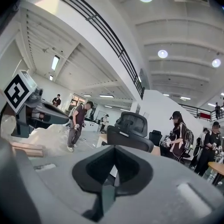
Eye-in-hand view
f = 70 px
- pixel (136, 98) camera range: 2.98 m.
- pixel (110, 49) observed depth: 1.24 m.
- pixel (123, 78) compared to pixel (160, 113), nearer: Pixel (123, 78).
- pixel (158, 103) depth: 3.22 m.
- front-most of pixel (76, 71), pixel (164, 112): Pixel (76, 71).
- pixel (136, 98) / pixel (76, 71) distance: 2.91 m.
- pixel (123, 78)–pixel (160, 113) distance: 2.78 m.
